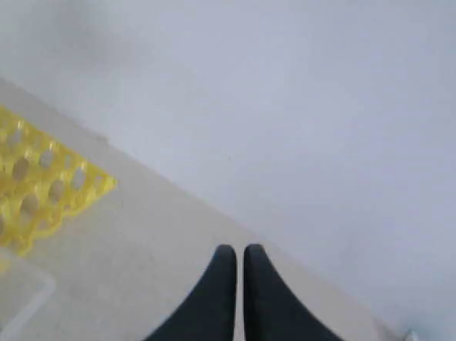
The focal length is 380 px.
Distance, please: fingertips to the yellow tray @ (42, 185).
Roughly 40.7 centimeters
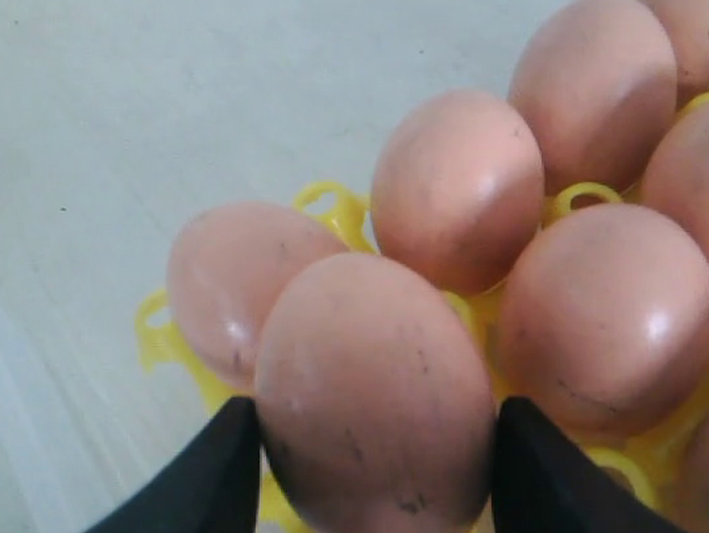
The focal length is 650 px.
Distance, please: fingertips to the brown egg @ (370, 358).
Roughly 2.8 centimeters
